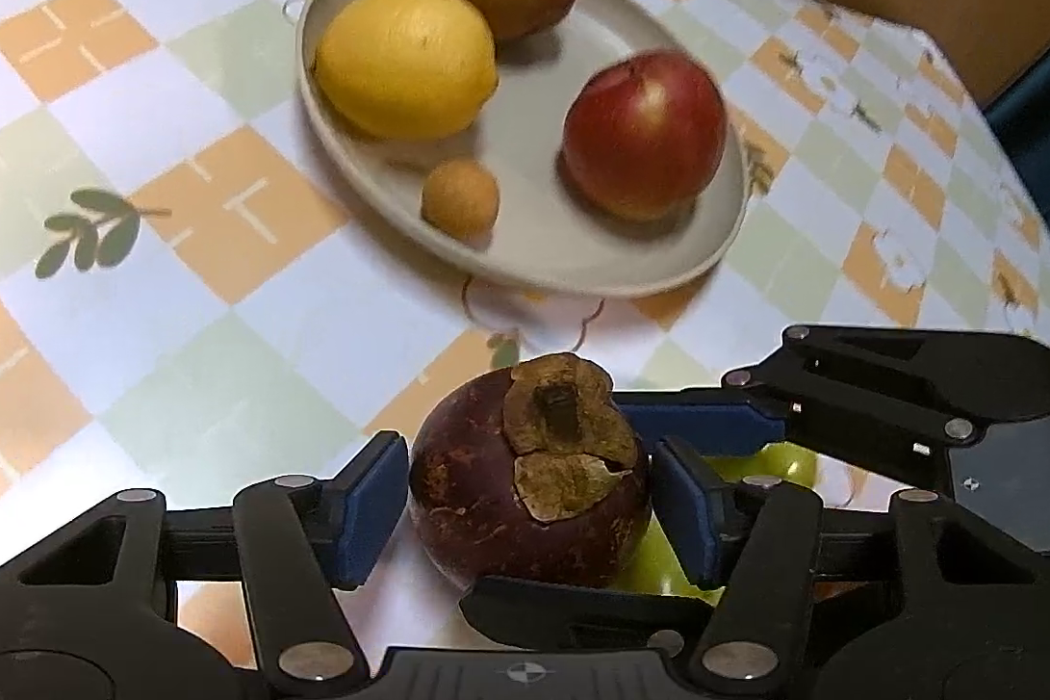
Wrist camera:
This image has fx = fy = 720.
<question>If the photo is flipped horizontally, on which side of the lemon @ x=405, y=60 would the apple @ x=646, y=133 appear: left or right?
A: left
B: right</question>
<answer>A</answer>
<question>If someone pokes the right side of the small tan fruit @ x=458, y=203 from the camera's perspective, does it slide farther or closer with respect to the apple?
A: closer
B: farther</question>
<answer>B</answer>
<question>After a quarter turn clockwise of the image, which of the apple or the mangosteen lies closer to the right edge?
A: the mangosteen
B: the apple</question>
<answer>B</answer>
